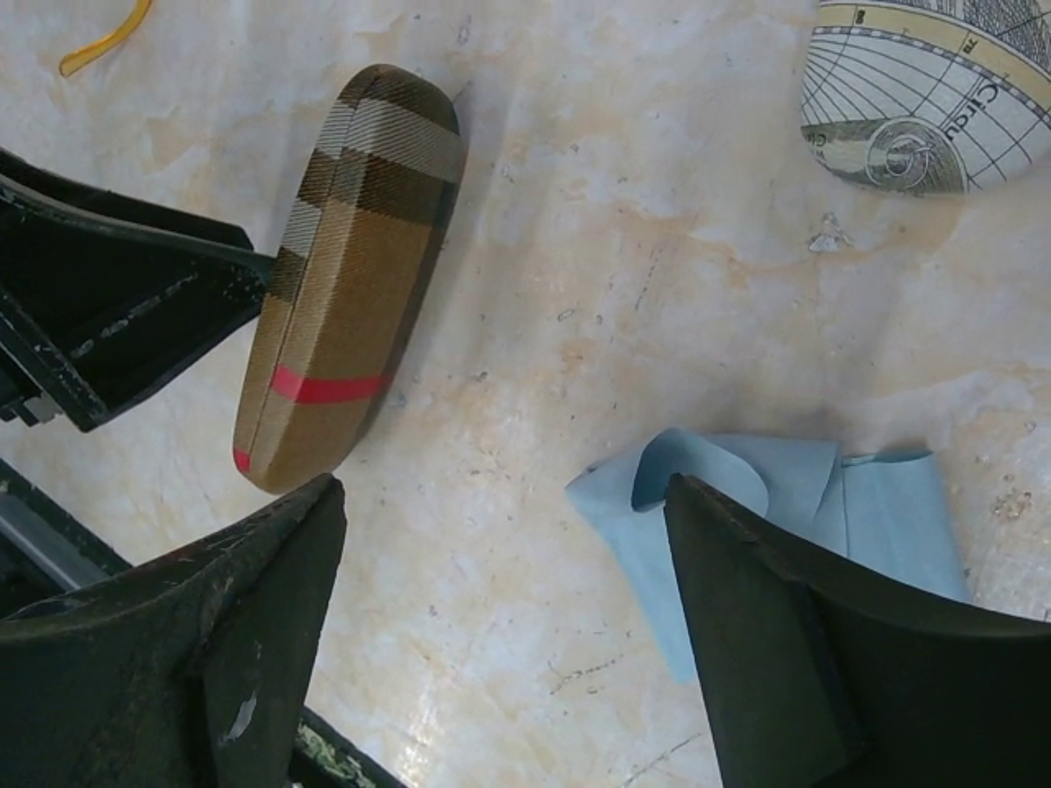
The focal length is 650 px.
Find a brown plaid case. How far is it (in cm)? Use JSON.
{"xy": [370, 217], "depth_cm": 20.4}
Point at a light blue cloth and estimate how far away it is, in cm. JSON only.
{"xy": [874, 509], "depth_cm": 18.4}
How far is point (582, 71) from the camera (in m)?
0.22
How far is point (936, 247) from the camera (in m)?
0.17
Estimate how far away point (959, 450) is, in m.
0.17
